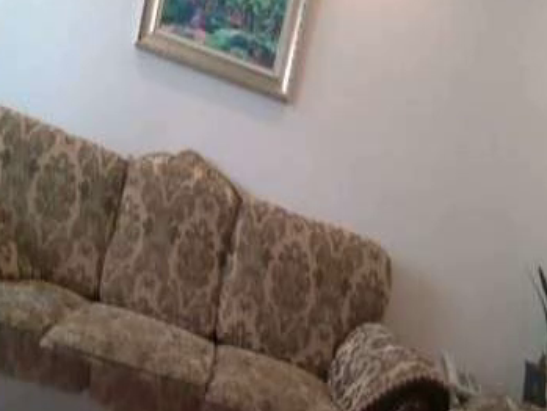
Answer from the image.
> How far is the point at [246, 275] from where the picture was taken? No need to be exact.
2.3 m or so.
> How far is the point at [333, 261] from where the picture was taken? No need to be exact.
2.3 m or so.
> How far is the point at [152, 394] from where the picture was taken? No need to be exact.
1.3 m or so.
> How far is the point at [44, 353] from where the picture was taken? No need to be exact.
1.3 m or so.
